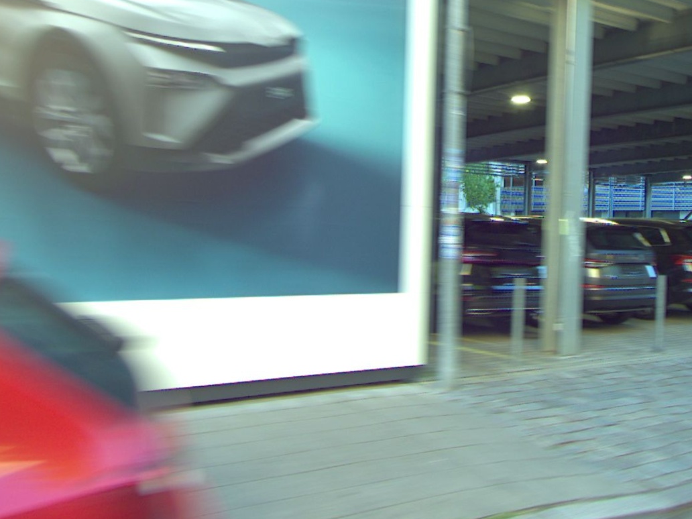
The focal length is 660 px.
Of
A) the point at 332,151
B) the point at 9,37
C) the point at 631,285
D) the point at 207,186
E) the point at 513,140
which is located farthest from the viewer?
the point at 513,140

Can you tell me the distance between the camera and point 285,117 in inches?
209

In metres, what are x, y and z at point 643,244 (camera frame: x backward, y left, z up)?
(-10.12, -4.53, 0.23)

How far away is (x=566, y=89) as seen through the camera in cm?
756

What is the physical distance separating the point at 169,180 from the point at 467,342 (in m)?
4.58

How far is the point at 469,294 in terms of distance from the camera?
8.28m

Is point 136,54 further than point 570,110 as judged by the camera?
No

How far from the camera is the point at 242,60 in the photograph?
513cm

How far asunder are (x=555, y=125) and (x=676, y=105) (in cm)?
1553

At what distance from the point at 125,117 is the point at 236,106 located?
86 cm

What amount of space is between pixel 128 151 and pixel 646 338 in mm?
7074

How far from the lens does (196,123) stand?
500 cm

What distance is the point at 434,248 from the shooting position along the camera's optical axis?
5.96 meters

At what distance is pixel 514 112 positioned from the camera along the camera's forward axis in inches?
890

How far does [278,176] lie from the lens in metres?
5.33

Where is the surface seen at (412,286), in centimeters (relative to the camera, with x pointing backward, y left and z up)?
(-598, -59, -24)

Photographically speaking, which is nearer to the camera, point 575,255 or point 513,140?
point 575,255

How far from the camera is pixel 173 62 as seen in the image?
4.82 metres

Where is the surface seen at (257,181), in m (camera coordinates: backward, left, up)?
(-5.23, 0.71, 0.60)

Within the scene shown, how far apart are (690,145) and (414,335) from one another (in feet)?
87.5

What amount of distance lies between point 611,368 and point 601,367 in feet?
0.33

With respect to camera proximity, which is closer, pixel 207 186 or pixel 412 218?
pixel 207 186

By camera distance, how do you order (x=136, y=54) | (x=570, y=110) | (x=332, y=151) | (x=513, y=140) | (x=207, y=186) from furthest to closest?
(x=513, y=140) > (x=570, y=110) > (x=332, y=151) > (x=207, y=186) > (x=136, y=54)
